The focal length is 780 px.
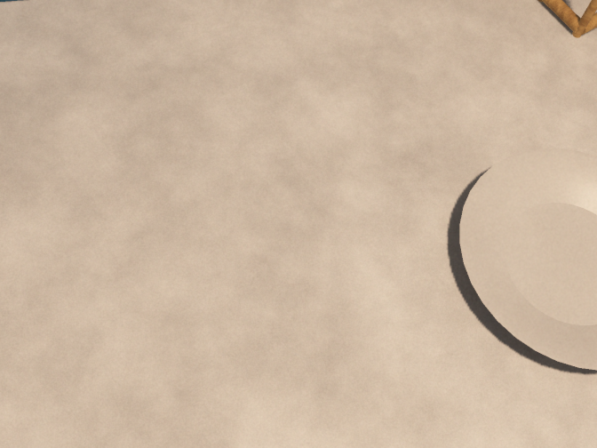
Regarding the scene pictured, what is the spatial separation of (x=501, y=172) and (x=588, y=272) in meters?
0.095

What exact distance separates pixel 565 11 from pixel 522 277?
264 millimetres

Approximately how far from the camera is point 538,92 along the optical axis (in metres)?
0.631

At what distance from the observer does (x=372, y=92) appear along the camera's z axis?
61.3 cm

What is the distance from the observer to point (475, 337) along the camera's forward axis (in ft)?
1.702

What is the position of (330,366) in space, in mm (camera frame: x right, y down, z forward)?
(21, 92, 498)

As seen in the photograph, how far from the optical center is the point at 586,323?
0.528 meters

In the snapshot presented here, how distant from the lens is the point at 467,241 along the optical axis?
1.748ft

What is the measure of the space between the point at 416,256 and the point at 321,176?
0.091m

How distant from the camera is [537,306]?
20.89 inches

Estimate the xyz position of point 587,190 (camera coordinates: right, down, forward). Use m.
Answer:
(0.218, -0.025, 0.576)

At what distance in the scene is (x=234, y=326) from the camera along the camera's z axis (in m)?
0.505

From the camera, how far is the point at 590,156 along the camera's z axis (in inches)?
22.80

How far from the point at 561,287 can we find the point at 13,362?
36.5 cm

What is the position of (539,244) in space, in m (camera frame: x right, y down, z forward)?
(0.174, 0.015, 0.555)

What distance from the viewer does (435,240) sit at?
552 millimetres
